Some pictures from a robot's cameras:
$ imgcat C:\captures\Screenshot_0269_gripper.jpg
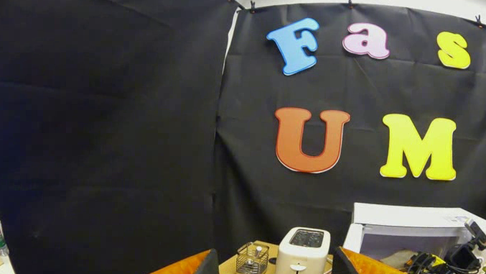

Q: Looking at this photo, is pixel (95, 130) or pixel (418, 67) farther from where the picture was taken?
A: pixel (418, 67)
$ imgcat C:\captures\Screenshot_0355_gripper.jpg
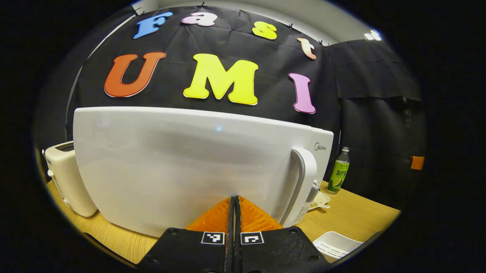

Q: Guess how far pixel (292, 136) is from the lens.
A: 5.7 inches
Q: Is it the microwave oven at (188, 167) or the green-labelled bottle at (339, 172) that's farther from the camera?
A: the green-labelled bottle
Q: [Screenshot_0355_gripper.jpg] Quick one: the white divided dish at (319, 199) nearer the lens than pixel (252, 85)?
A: yes
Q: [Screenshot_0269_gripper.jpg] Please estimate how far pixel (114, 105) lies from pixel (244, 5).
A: 39.5 inches
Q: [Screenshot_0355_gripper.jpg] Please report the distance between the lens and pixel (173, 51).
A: 16.8 inches
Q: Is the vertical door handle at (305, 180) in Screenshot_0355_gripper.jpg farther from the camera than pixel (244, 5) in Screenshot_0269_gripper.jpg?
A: no
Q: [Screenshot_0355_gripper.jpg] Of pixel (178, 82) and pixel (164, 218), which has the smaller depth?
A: pixel (164, 218)
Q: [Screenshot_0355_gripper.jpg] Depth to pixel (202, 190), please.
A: 4.9 inches
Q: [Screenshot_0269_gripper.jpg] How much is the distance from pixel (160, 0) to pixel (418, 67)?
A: 43.8 inches
